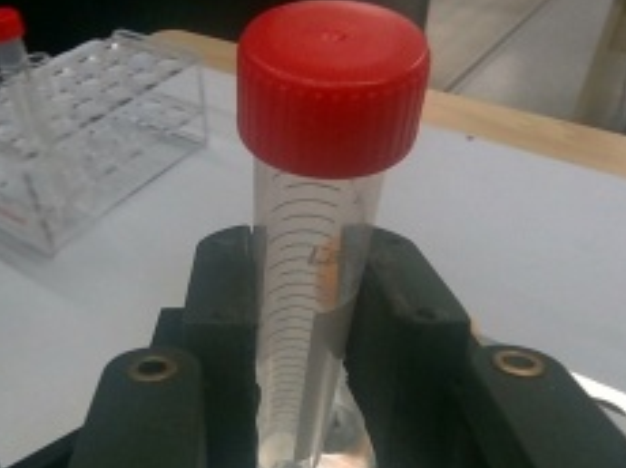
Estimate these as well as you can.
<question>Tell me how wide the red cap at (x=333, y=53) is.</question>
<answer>2.0 centimetres</answer>
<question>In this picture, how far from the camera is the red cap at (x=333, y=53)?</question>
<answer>6.2 centimetres</answer>
